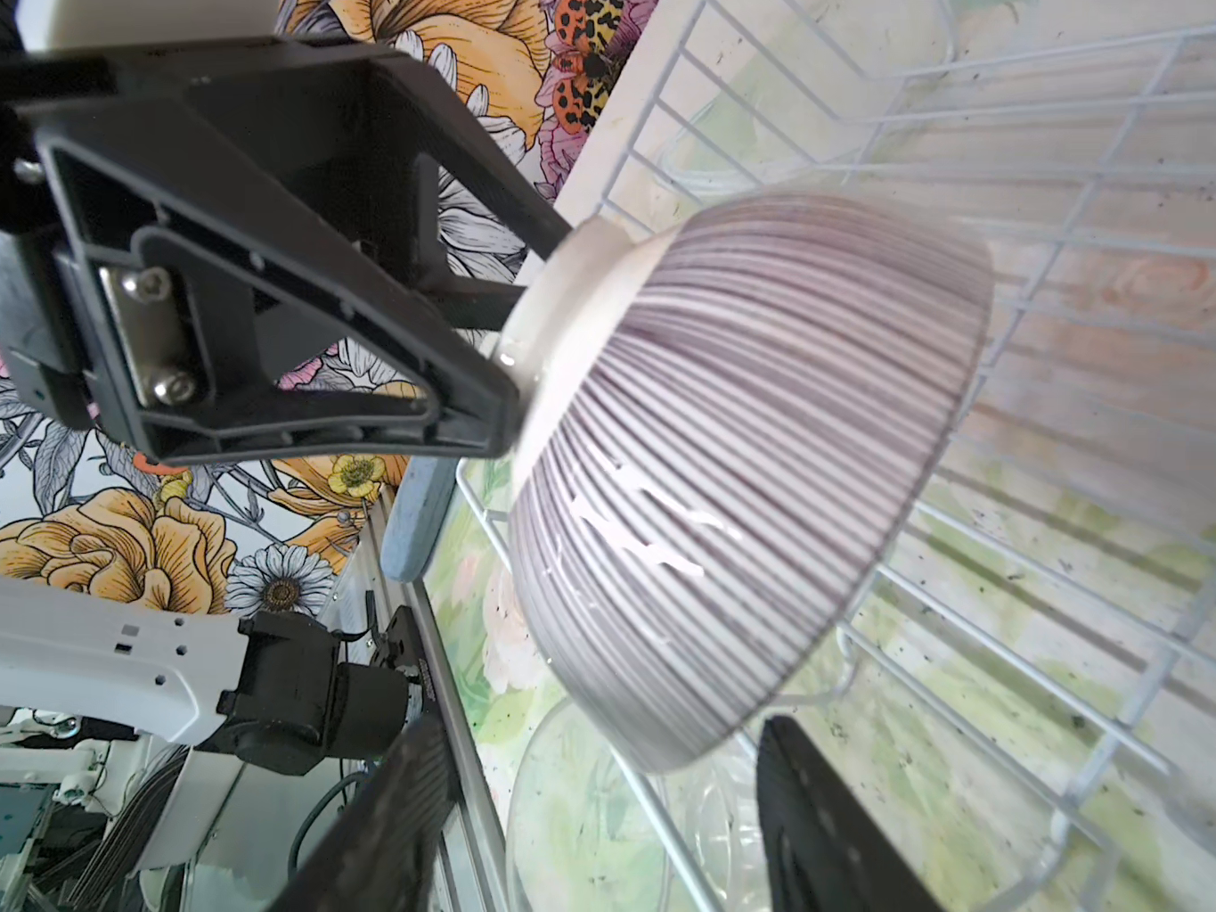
> In this image, is the ribbed bowl narrower than 30 millimetres?
Nope.
> Figure out the length of the ribbed bowl. I need it in millimetres. Number only.
80
> Length of the straight line joining the dish rack at (1206,472) and the ribbed bowl at (743,449) in millimetres? Number only.
196
> For this image, determine the depth of the dish rack. I need it in millimetres. Number only.
179
